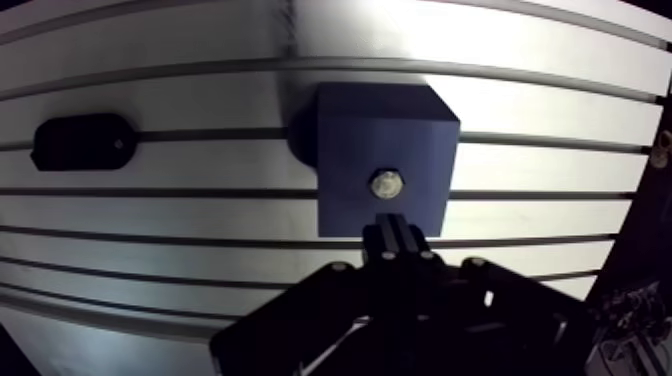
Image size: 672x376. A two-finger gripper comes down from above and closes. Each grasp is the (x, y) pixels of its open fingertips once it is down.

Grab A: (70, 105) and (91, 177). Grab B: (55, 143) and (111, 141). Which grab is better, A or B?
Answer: A

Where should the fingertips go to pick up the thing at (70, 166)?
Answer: [[74, 107], [90, 175]]

